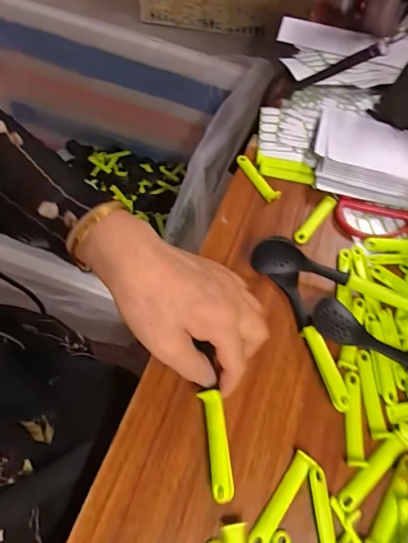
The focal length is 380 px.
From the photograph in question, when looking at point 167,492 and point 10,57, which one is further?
point 10,57

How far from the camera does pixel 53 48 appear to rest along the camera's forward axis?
1.010 metres

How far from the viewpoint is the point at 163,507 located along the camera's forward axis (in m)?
0.305

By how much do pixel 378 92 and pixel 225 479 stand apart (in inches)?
20.81

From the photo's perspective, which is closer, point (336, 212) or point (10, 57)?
point (336, 212)

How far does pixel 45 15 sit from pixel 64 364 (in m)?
0.936

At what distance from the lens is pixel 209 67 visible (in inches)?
35.02

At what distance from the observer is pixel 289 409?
13.28 inches

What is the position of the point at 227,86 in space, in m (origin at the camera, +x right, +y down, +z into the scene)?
(0.060, -0.447, 0.891)

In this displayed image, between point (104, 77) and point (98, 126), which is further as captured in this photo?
point (98, 126)

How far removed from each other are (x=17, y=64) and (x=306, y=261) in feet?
3.607

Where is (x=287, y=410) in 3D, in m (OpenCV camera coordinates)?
(0.075, 0.121, 0.337)

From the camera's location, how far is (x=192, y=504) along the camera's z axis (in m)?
0.305

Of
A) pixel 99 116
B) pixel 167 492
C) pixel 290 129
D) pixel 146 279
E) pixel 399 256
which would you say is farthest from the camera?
pixel 99 116

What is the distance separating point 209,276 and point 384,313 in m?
0.197

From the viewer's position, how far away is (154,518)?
303mm

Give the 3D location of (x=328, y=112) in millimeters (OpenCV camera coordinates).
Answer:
(170, -217, 488)

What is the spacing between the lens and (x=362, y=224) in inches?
17.24

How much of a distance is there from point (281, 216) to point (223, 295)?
0.169 meters

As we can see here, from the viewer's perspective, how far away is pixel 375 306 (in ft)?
1.228

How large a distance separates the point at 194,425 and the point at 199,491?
47 millimetres

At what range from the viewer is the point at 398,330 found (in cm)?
36.2

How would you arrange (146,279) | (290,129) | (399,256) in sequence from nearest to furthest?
(146,279) → (399,256) → (290,129)
